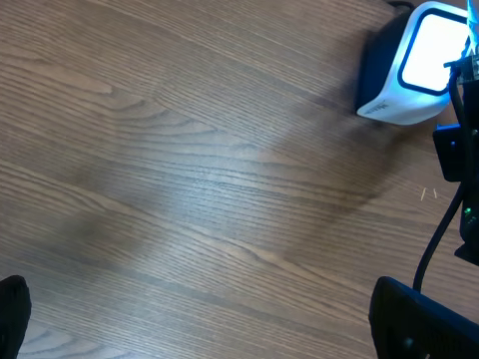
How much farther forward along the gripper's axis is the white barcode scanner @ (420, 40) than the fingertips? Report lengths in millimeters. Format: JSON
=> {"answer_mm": 319}
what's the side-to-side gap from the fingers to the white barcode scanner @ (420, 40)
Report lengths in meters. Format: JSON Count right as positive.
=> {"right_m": 0.251}
